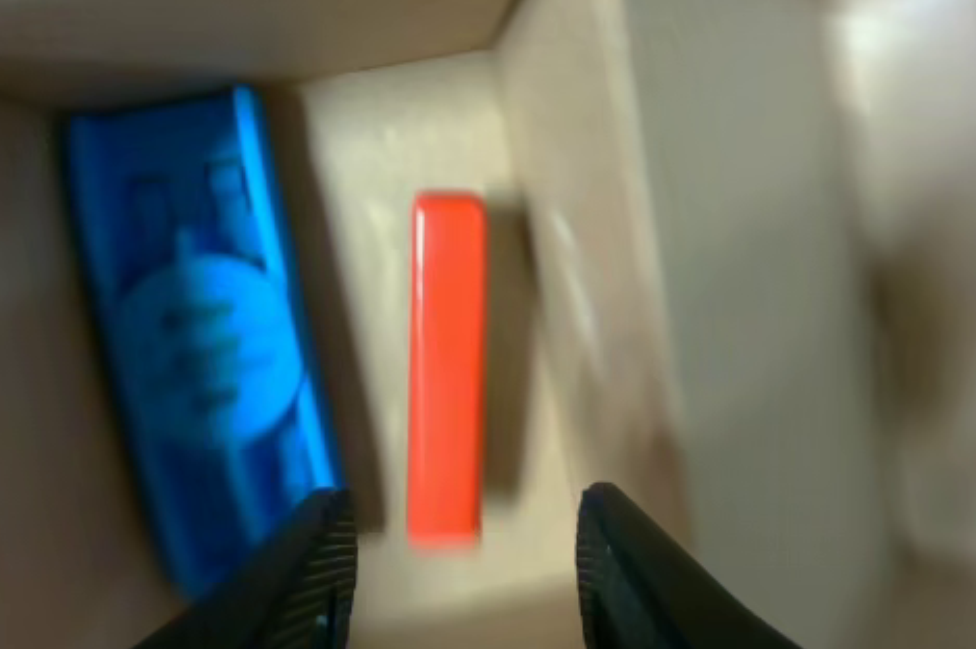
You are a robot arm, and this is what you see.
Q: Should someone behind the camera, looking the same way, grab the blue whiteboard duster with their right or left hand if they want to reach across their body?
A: right
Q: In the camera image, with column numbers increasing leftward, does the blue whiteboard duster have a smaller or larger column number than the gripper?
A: larger
